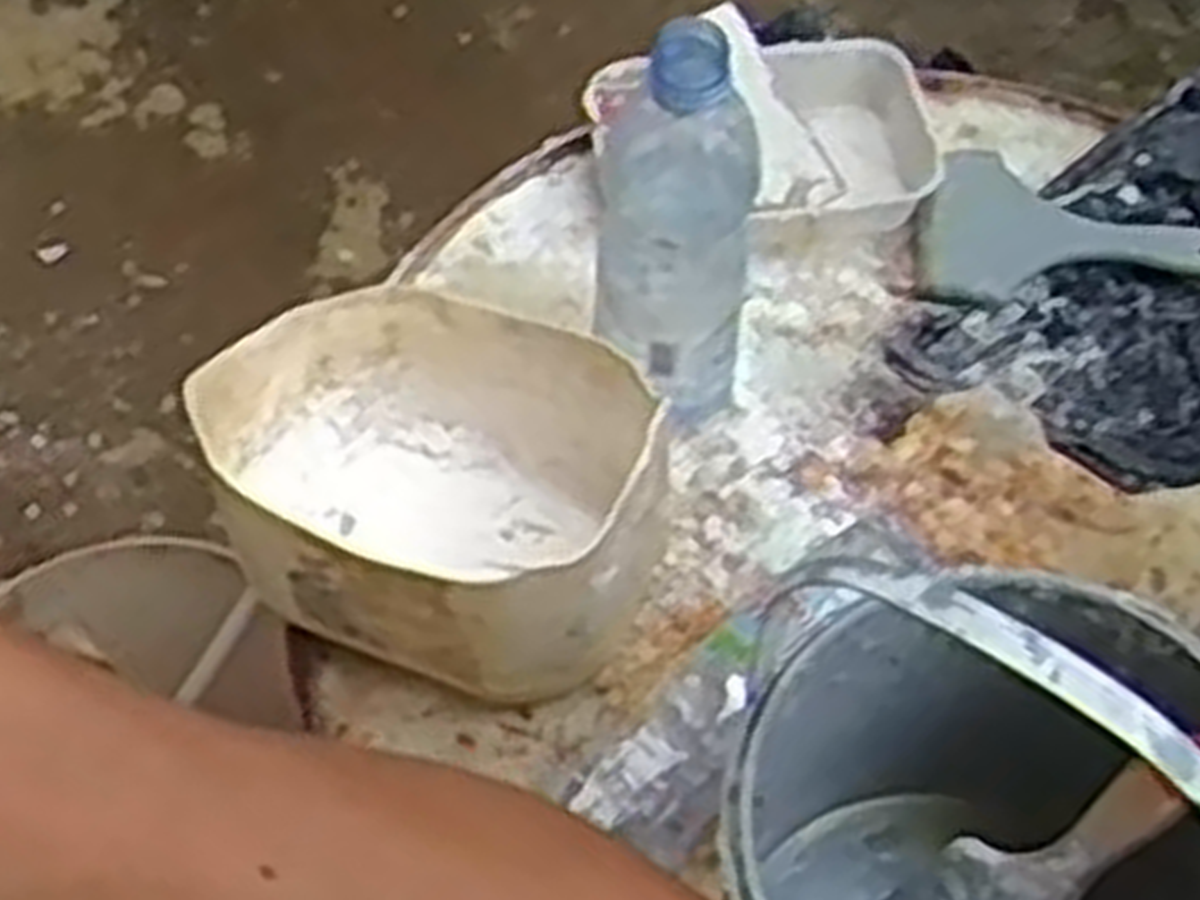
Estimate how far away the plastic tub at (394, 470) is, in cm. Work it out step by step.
Opposite edges: (193, 439), (666, 439)
Physical size ~ 19.9 cm
Size in the image = 666 - 193 = 473 px
Focal length ~ 1800 px
Distance = focal length * physical size / size in the image = 1800 * 19.9 / 473 = 75.7 cm
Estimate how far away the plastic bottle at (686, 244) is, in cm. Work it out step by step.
Opposite edges: (688, 15), (680, 426)
Physical size ~ 17.6 cm
Size in the image = sqrt((688 - 680)**2 + (426 - 15)**2) = 411 px
Distance = focal length * physical size / size in the image = 1800 * 17.6 / 411 = 77.1 cm
